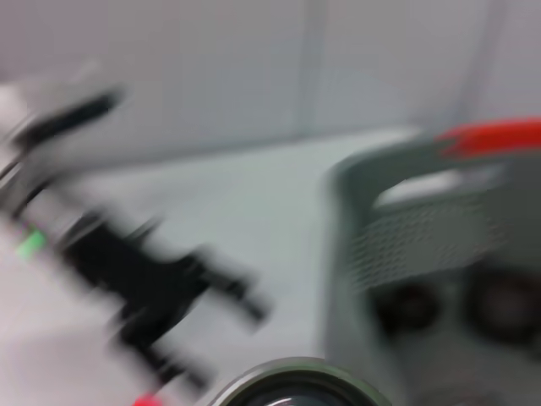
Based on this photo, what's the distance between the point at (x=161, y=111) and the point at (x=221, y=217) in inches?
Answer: 7.1 inches.
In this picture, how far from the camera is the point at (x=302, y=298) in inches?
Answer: 21.3 inches.
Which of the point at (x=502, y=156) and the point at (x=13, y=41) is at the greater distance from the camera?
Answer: The point at (x=13, y=41).
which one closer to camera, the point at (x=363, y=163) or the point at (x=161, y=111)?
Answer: The point at (x=363, y=163).
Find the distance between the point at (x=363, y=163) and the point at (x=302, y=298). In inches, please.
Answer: 8.0 inches.
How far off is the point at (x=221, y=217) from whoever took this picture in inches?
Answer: 24.7 inches.
